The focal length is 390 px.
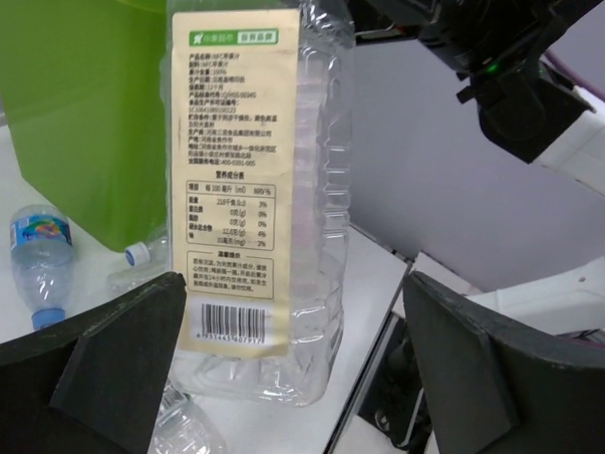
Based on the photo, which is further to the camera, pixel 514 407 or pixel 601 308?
pixel 601 308

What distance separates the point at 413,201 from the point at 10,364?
0.745 m

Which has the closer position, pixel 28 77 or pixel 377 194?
pixel 28 77

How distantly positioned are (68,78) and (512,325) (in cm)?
46.2

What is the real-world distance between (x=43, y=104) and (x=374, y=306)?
1.815 feet

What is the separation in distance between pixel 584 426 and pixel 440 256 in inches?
30.49

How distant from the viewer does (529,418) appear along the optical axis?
6.6cm

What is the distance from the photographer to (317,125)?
0.556ft

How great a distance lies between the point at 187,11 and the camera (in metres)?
0.162

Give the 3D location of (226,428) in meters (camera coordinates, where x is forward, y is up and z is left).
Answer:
(0.457, -0.238, 0.090)

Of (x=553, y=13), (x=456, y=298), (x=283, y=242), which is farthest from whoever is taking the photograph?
(x=553, y=13)

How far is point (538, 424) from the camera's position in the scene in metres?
0.064

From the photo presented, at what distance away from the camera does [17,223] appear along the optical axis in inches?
18.80

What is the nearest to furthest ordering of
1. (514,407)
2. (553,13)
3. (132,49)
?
(514,407) → (553,13) → (132,49)

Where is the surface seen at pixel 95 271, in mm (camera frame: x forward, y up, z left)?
(535, -61, 281)

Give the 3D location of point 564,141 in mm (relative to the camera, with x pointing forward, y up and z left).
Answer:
(296, 66, -201)

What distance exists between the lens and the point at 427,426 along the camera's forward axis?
0.538 metres

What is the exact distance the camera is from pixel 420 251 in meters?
0.808

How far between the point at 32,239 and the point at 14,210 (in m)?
0.127

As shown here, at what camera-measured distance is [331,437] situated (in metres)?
0.496

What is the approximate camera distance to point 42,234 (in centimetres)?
47.3

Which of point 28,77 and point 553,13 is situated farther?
point 28,77

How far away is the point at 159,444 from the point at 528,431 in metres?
0.412
